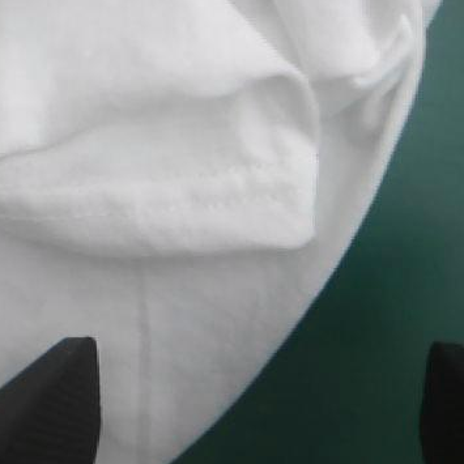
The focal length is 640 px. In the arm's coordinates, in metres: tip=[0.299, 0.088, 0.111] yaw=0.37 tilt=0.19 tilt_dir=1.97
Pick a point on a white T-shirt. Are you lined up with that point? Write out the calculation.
White T-shirt: at (98, 128)
Where the gripper would land: (261, 340)
Gap right in the picture ~ -0.033 m
Gap up in the picture ~ 0.047 m
Picture right, in the arm's axes = (cos(yaw), sin(yaw)) = (cos(0.37), sin(0.37)) = (0.932, 0.362)
Picture up, in the arm's axes = (-sin(yaw), cos(yaw)) = (-0.362, 0.932)
Move = gap right * picture right + gap up * picture up = -0.033 * (0.932, 0.362) + 0.047 * (-0.362, 0.932) = (-0.048, 0.032) m
New position = tip + move = (0.299, 0.088) + (-0.048, 0.032) = (0.251, 0.120) m
Distance to move = sqrt((-0.048)**2 + 0.032**2) = 0.058 m
Lined up (within 0.02 m)? 0.058 >= 0.02, so no
